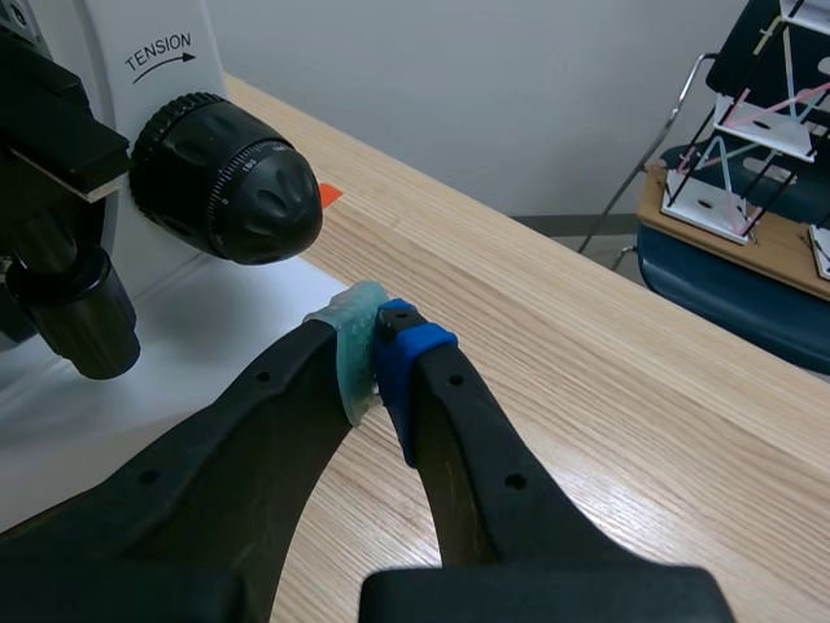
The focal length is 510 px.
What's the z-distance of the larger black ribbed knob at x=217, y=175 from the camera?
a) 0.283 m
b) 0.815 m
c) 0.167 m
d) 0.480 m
c)
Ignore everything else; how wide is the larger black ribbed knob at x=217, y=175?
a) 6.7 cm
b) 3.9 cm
a)
